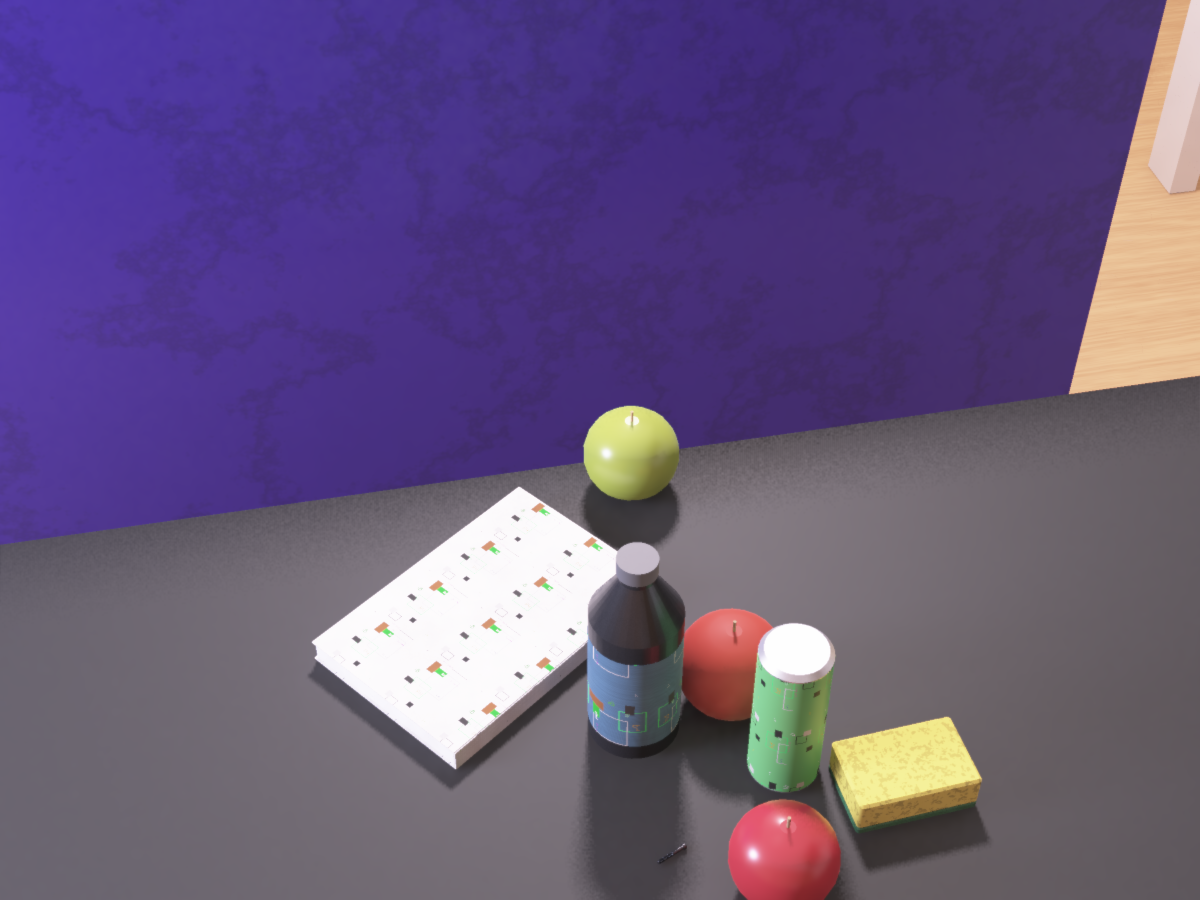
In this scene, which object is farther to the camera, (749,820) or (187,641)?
(187,641)

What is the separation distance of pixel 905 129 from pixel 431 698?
0.766 m

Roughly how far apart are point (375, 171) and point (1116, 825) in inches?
33.97

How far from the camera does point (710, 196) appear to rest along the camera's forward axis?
1.722 m

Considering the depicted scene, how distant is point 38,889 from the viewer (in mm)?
1221

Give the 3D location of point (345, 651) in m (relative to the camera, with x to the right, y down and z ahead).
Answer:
(-0.196, 0.155, 1.351)

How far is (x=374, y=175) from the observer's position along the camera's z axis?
162.6 centimetres

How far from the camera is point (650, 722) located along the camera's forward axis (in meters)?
1.275

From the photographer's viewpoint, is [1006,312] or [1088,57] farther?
[1006,312]

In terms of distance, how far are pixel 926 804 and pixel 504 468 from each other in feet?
2.565

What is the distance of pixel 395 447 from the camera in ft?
6.115

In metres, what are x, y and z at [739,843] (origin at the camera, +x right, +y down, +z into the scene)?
(0.094, 0.265, 1.184)

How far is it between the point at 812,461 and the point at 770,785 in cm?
35.4

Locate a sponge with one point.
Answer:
(904, 774)

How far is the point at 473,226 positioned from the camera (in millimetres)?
1688

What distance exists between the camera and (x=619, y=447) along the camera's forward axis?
1.448 meters

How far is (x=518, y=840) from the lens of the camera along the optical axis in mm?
1251

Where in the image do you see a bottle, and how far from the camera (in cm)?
[635, 657], 122.2 cm

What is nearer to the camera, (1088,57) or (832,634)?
(832,634)
